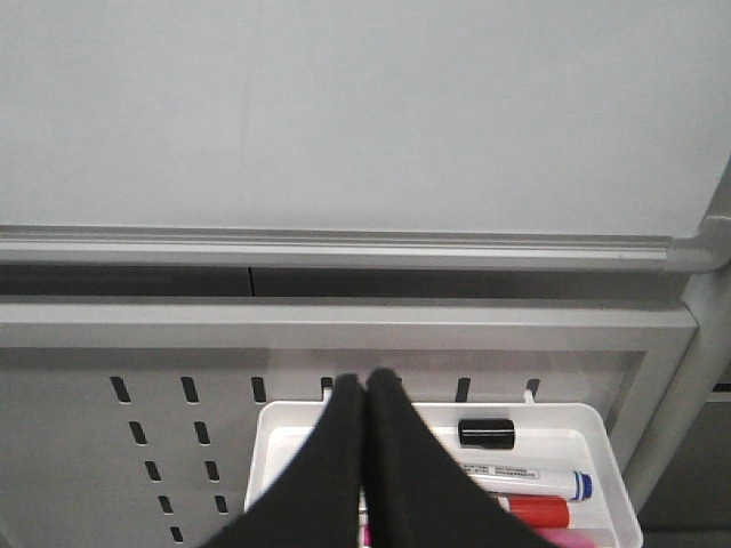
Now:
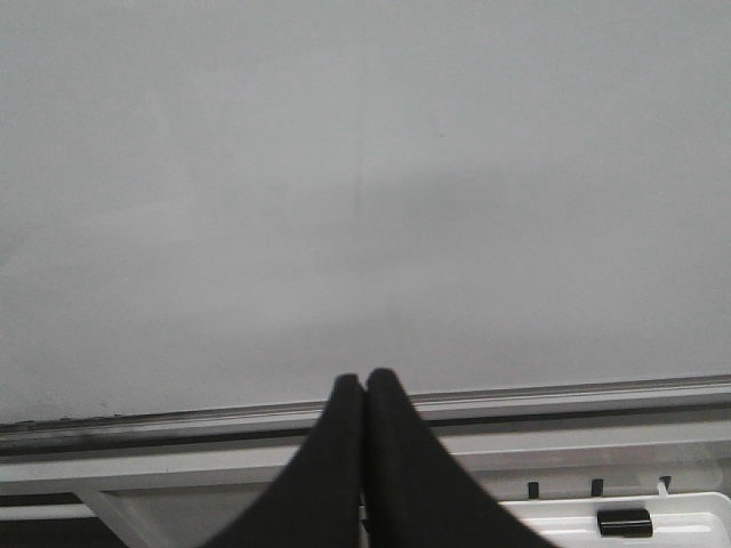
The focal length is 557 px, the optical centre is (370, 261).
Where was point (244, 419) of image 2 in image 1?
[46, 241]
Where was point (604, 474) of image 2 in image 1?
[471, 373]
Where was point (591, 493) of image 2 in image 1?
[454, 398]
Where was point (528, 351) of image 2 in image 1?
[410, 177]
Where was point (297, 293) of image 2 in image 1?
[127, 37]
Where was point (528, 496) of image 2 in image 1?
hidden
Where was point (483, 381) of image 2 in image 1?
[354, 219]
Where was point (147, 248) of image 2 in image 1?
out of view
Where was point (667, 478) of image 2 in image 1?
[536, 383]
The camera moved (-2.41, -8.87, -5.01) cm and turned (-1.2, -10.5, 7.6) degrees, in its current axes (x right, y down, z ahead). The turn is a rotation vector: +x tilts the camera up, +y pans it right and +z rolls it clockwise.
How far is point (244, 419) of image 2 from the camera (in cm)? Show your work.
In image 1: (46, 241)
Lens distortion: small
Without the rotation = (46, 241) rotated by (1.2, 10.5, -7.6) degrees = (170, 265)
Shift in y = 265 - 419 = -154 px
Pixels from centre = 265 - 261 = 4 px
Depth = (focal length * move down - pixels from centre * move ahead) / shift = (557 * (-8.87) - 4 * (-5.01)) / (-154) = (-4940.59 - (-20.04)) / (-154) = -4920.55 / (-154) = 32.0 cm
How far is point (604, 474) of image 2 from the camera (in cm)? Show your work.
In image 1: (471, 373)
Lens distortion: small
Without the rotation = (471, 373) rotated by (1.2, 10.5, -7.6) degrees = (595, 345)
Shift in y = 345 - 474 = -129 px
Pixels from centre = 345 - 261 = 84 px
Depth = (focal length * move down - pixels from centre * move ahead) / shift = (557 * (-8.87) - 84 * (-5.01)) / (-129) = (-4940.59 - (-420.84)) / (-129) = -4519.75 / (-129) = 35.0 cm
